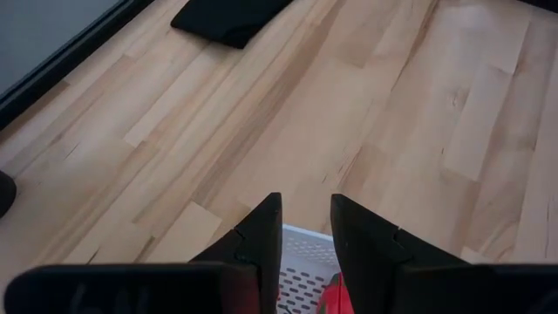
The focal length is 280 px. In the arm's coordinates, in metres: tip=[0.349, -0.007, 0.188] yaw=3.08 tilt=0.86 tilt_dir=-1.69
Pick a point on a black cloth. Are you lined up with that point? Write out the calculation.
Black cloth: pixel (225, 21)
Spot straight below the gripper: (279, 274)
Error right in the image ≈ -0.079 m
Error up in the image ≈ 0.328 m
Image right, in the arm's axes = (cos(yaw), sin(yaw)) = (cos(3.08), sin(3.08)) = (-0.998, 0.062)
Image up, in the arm's axes = (-sin(yaw), cos(yaw)) = (-0.062, -0.998)
Move = error right × image right + error up × image up = -0.079 × (-0.998, 0.062) + 0.328 × (-0.062, -0.998) = (0.059, -0.332) m
New position = tip + move = (0.349, -0.007) + (0.059, -0.332) = (0.408, -0.339) m
Length of the move = √(0.059² + (-0.332)²) = 0.337 m
Lined up (within 0.02 m)? 0.337 ≥ 0.02, so no
